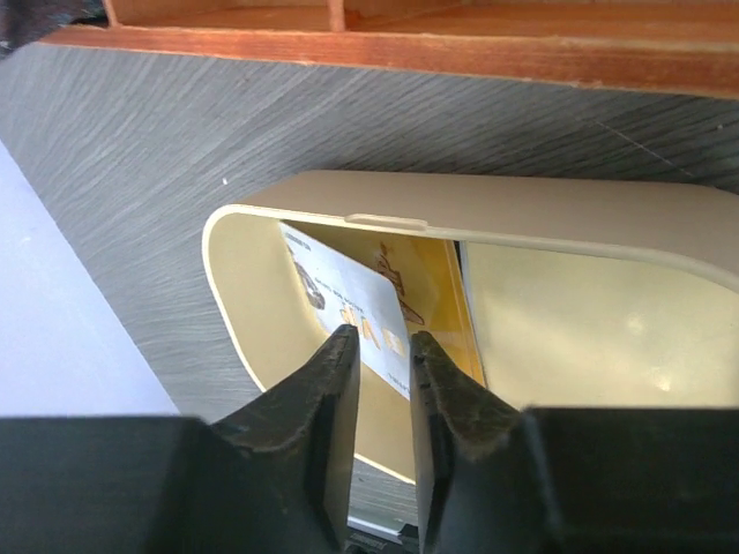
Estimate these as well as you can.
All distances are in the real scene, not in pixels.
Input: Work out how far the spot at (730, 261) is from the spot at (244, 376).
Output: The distance is about 30.1 centimetres.
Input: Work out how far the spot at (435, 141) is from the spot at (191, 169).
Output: The distance is about 14.5 centimetres.
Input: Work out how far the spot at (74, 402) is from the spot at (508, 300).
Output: The distance is about 47.9 centimetres.
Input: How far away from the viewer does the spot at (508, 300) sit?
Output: Roughly 15.9 centimetres.
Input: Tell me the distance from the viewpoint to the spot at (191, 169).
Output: Depth: 24.8 centimetres.
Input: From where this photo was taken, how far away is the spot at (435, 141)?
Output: Looks like 15.2 centimetres.
